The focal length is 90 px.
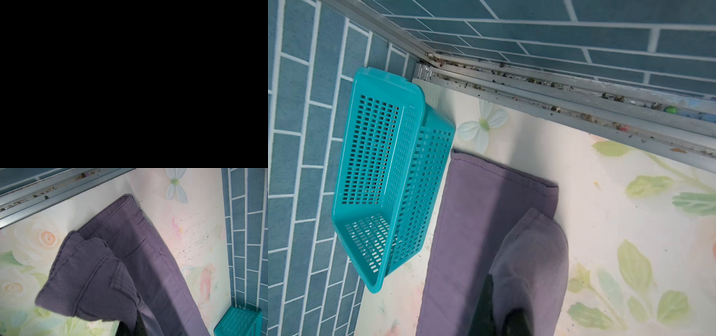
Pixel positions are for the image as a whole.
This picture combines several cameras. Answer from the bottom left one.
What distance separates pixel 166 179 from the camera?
0.26 meters

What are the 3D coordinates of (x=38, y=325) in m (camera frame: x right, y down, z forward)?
(-0.184, 0.121, 0.186)

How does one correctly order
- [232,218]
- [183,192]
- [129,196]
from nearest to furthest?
[129,196] < [183,192] < [232,218]

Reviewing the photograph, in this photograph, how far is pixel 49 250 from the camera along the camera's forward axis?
0.577ft

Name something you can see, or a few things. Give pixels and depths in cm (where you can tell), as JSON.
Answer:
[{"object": "basket", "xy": [237, 322], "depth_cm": 50.5}, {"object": "trousers", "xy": [101, 277]}]

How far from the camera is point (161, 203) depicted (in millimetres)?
259

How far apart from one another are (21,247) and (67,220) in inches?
3.34

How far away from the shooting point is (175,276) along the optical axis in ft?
1.02

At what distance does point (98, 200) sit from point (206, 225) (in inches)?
15.54

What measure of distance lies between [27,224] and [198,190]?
452mm

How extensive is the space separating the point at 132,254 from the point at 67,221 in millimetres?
150

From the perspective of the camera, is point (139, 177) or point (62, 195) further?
point (139, 177)

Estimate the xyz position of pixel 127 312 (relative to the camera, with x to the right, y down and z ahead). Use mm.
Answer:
(-2, 42, 80)

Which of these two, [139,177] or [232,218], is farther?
[232,218]

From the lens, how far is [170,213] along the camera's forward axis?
277 millimetres

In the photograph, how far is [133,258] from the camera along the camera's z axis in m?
0.24

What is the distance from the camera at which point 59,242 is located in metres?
0.18

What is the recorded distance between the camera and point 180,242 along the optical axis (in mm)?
315
